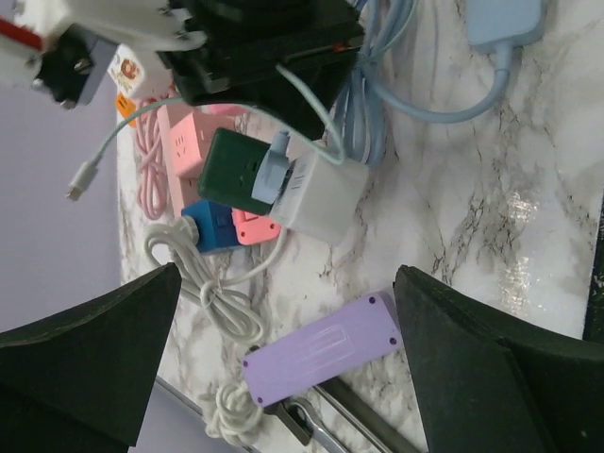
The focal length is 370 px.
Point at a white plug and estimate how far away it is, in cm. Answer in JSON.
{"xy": [315, 207], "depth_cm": 19.7}
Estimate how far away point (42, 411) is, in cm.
7.2
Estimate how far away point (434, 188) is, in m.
0.298
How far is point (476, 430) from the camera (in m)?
0.084
